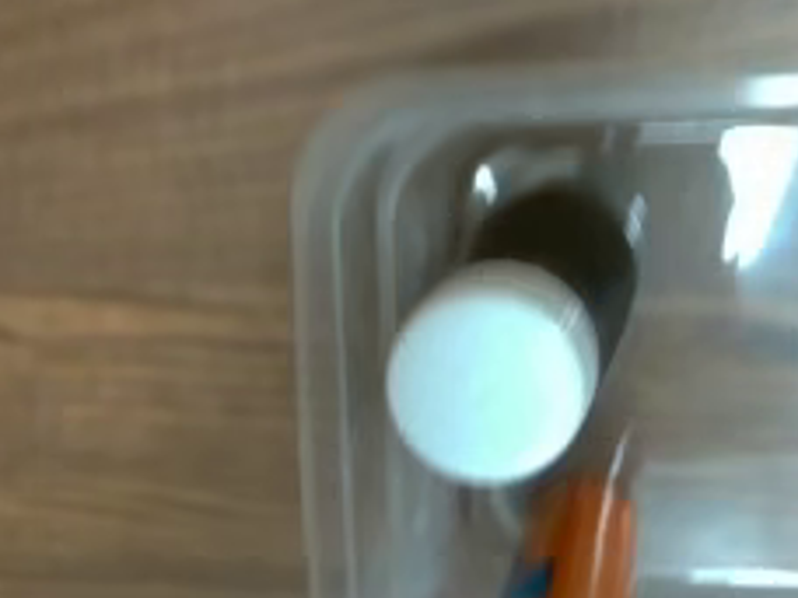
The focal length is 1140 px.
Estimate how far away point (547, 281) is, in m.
0.165
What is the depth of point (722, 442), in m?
0.281
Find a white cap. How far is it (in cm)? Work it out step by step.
Location: (491, 368)
Opposite edges: (415, 453), (574, 295)
Span in the image = sqrt((574 - 415)**2 + (453 - 295)**2) = 224 px
Real span ~ 3.2 cm
Depth = focal length * real span / span in the image = 1140 * 3.2 / 224 = 16.3 cm
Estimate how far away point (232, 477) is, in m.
0.294
